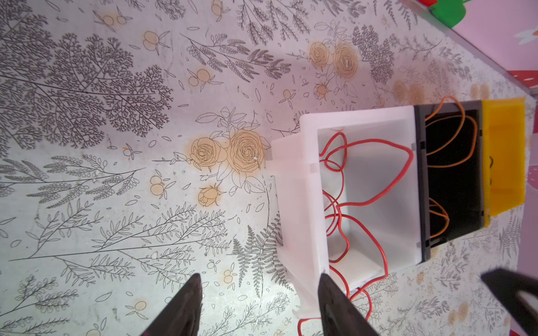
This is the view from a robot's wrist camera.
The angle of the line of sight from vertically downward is 24°.
